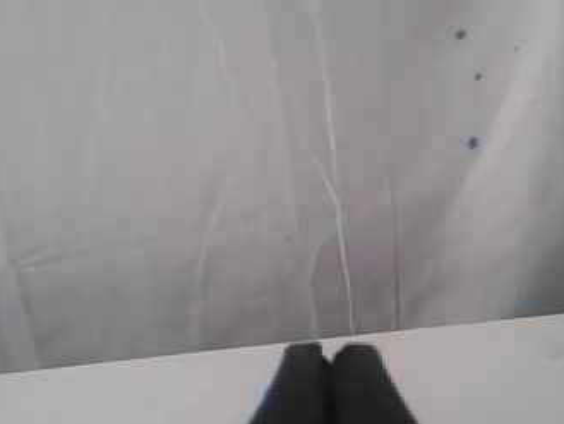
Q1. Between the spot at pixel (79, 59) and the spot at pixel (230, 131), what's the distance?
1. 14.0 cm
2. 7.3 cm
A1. 1

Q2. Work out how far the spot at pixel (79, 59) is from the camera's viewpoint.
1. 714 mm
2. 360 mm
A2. 1

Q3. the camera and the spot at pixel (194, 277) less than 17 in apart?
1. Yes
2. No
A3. 2

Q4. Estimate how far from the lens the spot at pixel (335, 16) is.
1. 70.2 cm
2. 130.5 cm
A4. 1

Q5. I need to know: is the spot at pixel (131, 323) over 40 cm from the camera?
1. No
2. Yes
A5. 2

